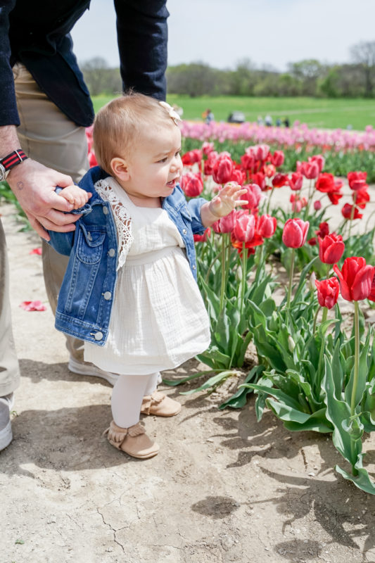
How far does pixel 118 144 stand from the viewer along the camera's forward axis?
1.71m

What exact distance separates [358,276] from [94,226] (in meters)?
0.78

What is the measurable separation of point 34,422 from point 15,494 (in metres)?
0.45

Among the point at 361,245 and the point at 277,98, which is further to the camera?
the point at 277,98

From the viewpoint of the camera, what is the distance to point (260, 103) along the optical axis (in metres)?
45.6

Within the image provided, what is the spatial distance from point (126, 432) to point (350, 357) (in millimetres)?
833

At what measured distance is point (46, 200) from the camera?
1629mm

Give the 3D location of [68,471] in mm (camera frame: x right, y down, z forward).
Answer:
(-407, 650, 1980)

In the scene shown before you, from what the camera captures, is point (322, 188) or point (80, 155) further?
point (322, 188)

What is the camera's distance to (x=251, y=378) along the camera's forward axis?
7.74 ft

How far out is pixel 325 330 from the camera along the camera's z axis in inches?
82.9

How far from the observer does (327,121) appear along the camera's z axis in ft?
85.2

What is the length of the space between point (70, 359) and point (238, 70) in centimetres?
7760

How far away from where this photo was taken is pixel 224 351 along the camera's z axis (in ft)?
8.06

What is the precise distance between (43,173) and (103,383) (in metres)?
1.19

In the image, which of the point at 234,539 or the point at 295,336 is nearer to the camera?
the point at 234,539

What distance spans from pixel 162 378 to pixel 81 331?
84 cm

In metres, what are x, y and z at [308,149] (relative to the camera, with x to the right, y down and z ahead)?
(1.88, -2.05, 8.99)

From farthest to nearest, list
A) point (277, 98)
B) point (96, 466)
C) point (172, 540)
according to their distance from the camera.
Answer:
point (277, 98), point (96, 466), point (172, 540)

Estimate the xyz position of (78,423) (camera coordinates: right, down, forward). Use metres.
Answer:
(-0.43, 0.56, 2.28)

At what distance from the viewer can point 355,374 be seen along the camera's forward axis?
1781 mm

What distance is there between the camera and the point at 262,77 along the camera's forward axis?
7250 centimetres

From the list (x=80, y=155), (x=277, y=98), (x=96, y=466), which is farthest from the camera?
(x=277, y=98)
